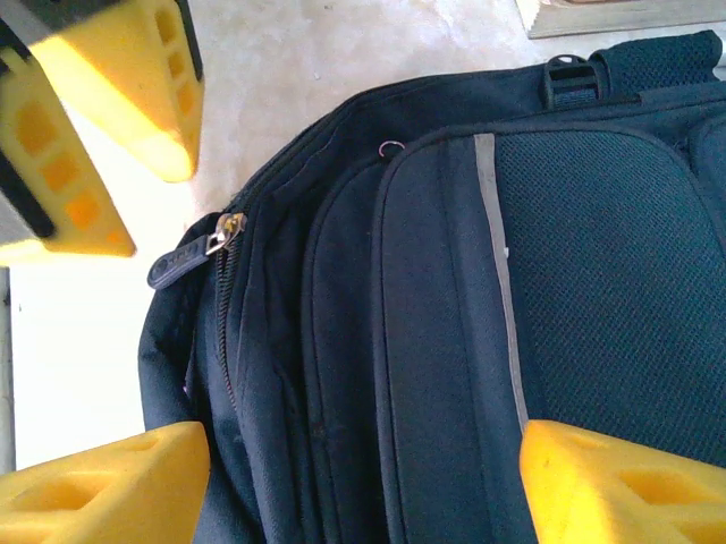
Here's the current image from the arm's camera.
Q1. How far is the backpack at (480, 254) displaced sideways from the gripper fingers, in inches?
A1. Right 1.9 in

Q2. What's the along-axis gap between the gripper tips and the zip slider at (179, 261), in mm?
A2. 75 mm

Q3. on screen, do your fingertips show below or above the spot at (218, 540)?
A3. Above

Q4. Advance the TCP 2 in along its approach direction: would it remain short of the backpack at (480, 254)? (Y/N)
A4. Y

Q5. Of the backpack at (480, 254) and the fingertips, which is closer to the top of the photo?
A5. The backpack at (480, 254)

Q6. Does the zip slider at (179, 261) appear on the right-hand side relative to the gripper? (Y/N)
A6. N

